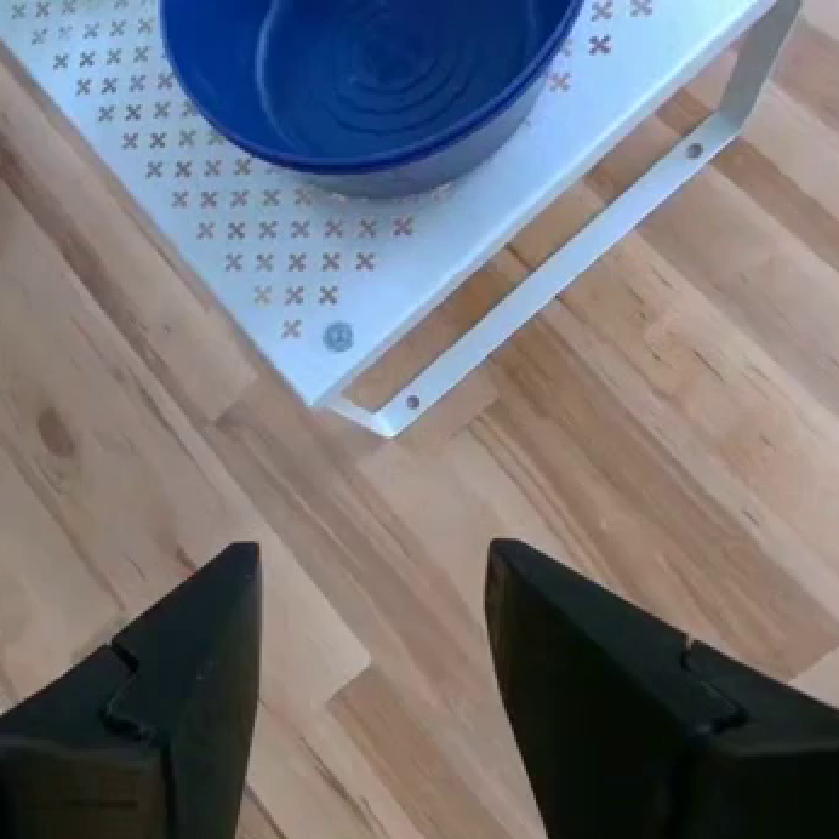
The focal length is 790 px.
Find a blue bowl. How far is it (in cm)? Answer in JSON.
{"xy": [372, 93], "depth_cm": 25.0}
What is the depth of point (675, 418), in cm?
34.5
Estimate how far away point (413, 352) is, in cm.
38.4
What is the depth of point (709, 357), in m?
0.344
